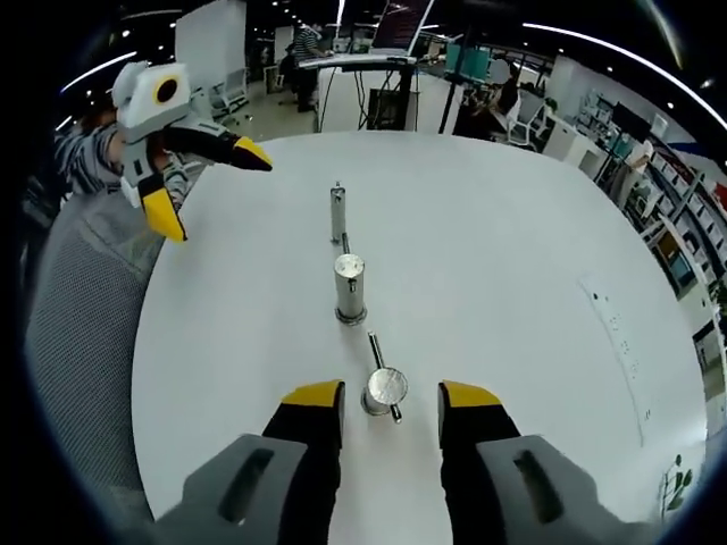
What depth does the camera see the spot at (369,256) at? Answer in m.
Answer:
0.24 metres.
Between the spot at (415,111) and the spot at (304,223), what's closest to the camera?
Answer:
The spot at (304,223).
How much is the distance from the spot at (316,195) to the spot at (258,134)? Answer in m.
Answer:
2.83 metres.
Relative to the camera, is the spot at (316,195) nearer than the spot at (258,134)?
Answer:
Yes.
